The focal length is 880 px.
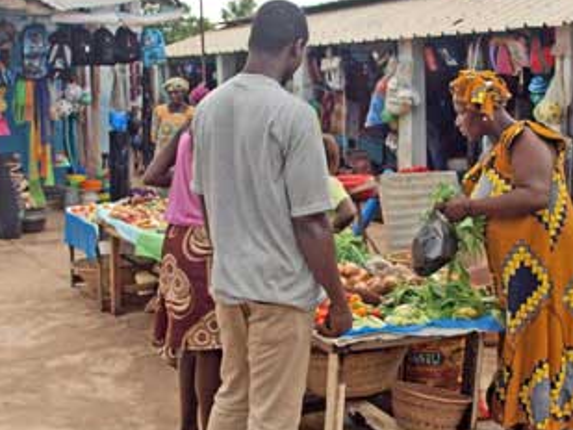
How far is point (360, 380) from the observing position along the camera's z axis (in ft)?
13.0

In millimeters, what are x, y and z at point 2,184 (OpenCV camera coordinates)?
(-3183, -354, 10257)

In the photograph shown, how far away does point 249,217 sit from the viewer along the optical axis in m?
3.14

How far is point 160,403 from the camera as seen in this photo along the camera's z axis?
5134 mm

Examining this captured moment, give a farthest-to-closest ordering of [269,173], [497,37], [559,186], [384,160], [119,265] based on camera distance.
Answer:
[384,160] → [497,37] → [119,265] → [559,186] → [269,173]

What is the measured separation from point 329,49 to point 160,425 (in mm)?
7151

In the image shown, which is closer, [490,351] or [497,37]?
[490,351]

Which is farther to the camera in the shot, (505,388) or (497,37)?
(497,37)

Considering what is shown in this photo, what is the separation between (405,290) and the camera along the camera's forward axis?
427 cm

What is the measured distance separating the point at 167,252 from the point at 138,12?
804cm

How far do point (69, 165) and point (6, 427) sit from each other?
7737mm

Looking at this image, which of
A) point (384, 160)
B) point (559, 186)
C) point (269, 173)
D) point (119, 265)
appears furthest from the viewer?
point (384, 160)

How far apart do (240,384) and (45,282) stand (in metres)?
5.08

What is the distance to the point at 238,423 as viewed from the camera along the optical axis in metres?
3.45

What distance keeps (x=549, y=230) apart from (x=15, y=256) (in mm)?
6911

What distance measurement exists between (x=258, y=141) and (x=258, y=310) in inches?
23.7

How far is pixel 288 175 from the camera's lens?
10.1 ft

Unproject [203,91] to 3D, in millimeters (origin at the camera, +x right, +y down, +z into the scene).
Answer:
(-705, -1054, 7539)

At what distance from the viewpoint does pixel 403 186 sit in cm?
523

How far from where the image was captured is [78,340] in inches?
250

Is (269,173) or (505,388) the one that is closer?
(269,173)

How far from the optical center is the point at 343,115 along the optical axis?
1134 cm

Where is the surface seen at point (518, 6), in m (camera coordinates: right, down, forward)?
(2.23, -2.01, 8.20)
